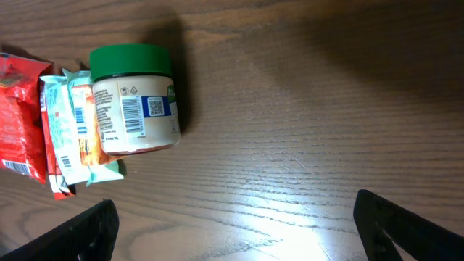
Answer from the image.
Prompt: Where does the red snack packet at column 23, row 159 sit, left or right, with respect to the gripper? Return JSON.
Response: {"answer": "left"}

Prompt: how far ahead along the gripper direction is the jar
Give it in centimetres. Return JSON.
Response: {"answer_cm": 10.4}

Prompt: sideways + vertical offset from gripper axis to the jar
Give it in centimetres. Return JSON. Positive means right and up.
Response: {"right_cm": -7.5, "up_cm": 2.4}

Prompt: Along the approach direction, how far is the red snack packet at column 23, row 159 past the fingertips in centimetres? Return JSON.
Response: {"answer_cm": 17.6}

